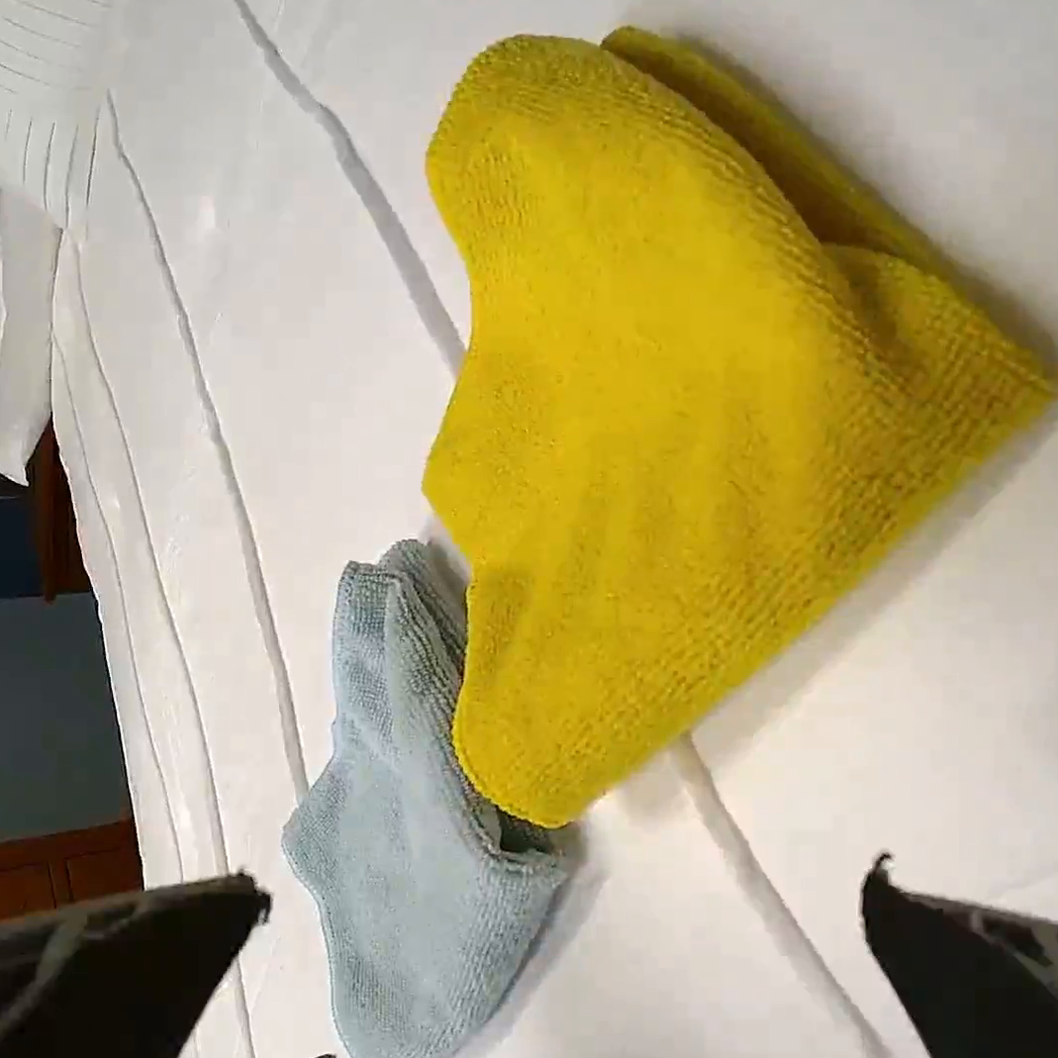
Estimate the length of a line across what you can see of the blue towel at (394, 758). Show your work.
Physical size ~ 15.2 cm
Edge pixels: (341, 577), (476, 1031)
Apparent size = sqrt((476 - 341)**2 + (1031 - 577)**2) = 474 px
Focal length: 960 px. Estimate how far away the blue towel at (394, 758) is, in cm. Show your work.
Distance = focal length * physical size / apparent size = 960 * 15.2 / 474 = 30.8 cm
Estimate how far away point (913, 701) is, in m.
0.17
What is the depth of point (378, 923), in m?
0.34
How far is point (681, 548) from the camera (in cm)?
17.4
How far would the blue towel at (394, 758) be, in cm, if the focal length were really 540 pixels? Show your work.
Distance = focal length * physical size / apparent size = 540 * 15.2 / 474 = 17.3 cm
